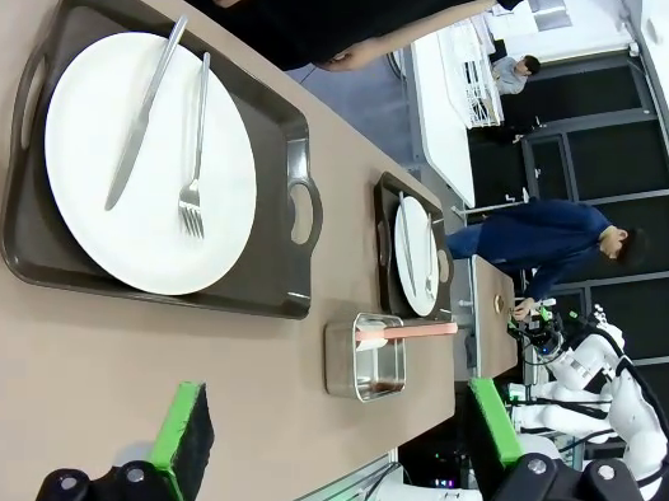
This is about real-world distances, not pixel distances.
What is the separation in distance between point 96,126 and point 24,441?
10.39 inches

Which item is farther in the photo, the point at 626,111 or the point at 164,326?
the point at 626,111

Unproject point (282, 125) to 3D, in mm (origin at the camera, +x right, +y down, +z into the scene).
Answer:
(-71, -173, 617)

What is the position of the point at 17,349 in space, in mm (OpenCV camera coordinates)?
(-233, 71, 278)

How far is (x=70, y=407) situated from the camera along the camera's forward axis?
0.31 meters

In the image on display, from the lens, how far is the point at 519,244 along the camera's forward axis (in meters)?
2.21

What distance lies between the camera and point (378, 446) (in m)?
0.75

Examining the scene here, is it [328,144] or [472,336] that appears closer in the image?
[328,144]

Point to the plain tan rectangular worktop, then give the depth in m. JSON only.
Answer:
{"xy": [90, 371], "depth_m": 0.332}

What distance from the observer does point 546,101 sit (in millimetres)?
3925

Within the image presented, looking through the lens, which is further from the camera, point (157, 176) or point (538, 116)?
point (538, 116)

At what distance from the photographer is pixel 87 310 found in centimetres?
33.8

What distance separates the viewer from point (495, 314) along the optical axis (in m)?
2.36

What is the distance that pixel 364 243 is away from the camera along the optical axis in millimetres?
808

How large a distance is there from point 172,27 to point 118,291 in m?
0.29

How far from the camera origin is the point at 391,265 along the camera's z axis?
0.86 meters

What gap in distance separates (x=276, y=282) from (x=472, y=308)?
168.8 cm

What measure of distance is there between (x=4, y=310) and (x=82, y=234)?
0.09 metres
